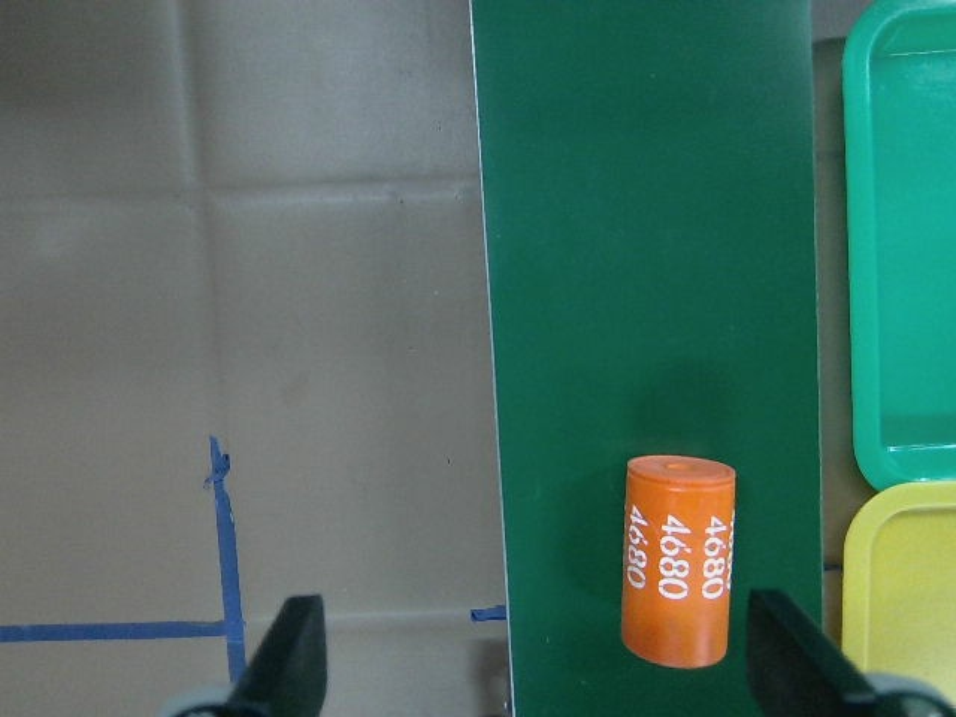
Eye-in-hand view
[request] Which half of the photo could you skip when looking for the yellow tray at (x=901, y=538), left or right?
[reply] left
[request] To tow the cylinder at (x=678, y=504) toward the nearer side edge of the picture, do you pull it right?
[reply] yes
